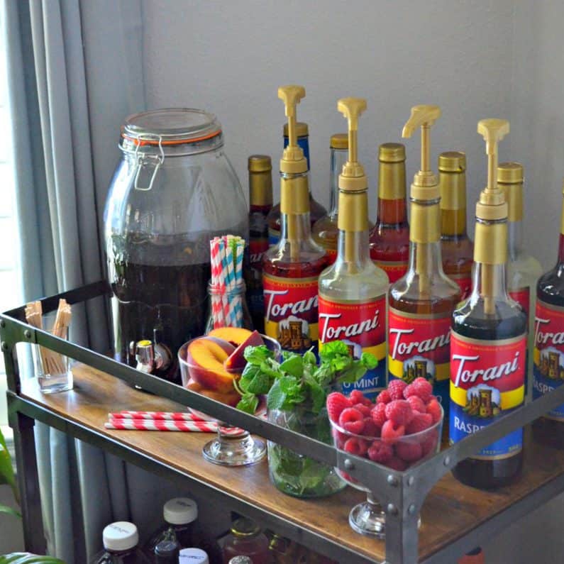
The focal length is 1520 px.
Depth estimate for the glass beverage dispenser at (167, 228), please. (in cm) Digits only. 178.9
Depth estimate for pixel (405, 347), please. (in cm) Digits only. 160.2
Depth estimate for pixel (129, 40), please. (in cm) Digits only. 193.4
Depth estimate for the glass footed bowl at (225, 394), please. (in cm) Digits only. 166.8
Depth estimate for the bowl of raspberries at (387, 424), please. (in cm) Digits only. 145.3
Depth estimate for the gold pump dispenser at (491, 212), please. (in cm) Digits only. 148.9
